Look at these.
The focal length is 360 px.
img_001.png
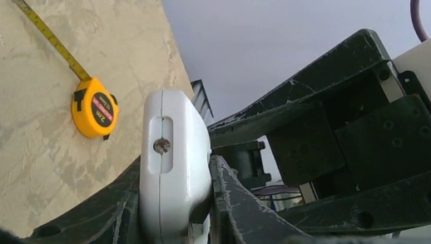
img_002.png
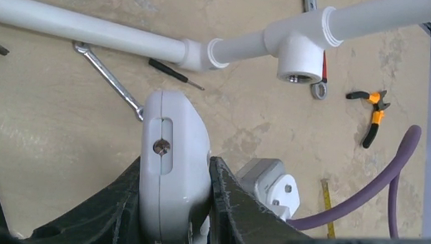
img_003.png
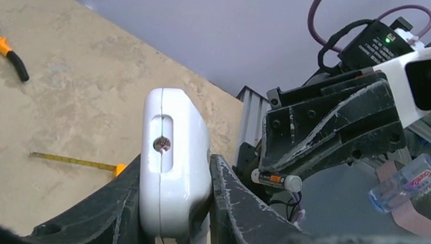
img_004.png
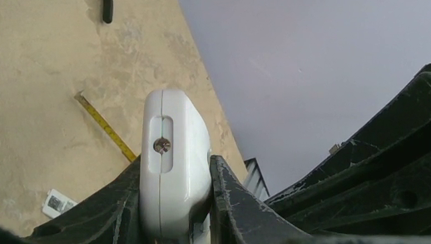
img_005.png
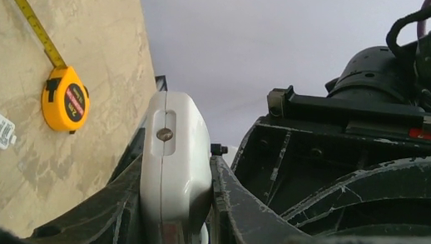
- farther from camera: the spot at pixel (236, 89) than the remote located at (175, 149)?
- Yes
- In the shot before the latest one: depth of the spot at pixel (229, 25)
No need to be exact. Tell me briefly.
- 76 cm, roughly.
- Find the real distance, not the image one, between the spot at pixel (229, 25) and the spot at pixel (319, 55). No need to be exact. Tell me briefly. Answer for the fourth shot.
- Best guess: 20 cm.
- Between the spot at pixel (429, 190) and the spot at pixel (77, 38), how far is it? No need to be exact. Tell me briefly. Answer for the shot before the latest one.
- Best guess: 39 cm.
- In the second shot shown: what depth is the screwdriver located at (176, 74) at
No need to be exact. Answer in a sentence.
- Its depth is about 40 cm.
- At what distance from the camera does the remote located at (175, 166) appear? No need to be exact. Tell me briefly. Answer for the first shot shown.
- Estimated at 10 cm.
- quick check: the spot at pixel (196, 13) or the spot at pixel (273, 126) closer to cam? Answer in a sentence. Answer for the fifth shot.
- It looks like the spot at pixel (273, 126) is nearer.
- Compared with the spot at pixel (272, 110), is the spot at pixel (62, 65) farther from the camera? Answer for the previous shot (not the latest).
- No
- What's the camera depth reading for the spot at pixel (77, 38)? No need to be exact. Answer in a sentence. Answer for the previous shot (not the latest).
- The spot at pixel (77, 38) sits about 42 cm away.
